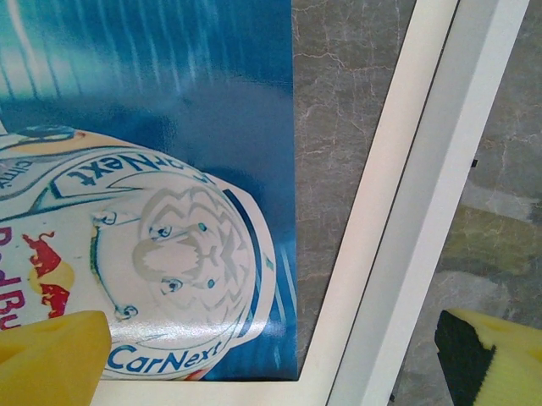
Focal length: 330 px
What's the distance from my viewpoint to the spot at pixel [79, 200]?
5.2 in or so.
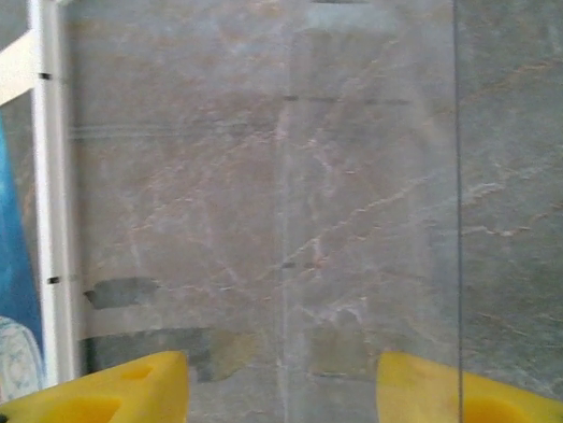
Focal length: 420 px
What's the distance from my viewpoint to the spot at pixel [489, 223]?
5.7 in or so.
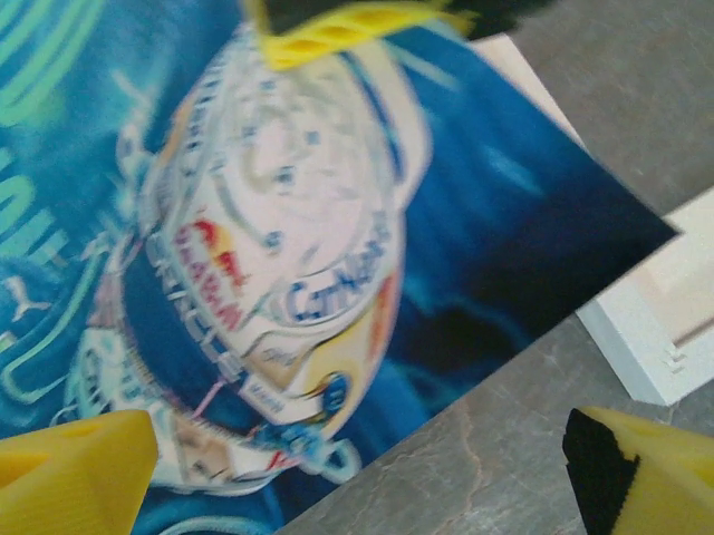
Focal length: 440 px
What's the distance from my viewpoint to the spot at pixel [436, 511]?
8.0 in or so.
